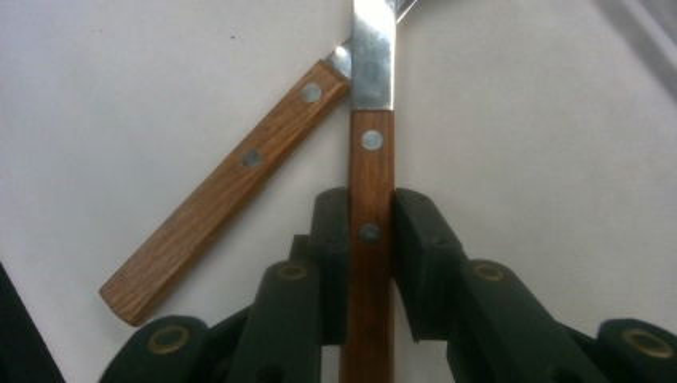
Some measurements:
<question>please estimate depth for the riveted brown wooden handle at pixel (142, 283)
(in centimetres) Tell me briefly.</question>
<answer>That's 10 centimeters.</answer>
<question>What length does the riveted brown wooden handle at pixel (142, 283) have? (in centimetres) Tell me briefly.</question>
<answer>I'd guess 9 centimeters.</answer>
<question>Does the riveted brown wooden handle at pixel (142, 283) stretch wider than 3 centimeters?</question>
<answer>no</answer>
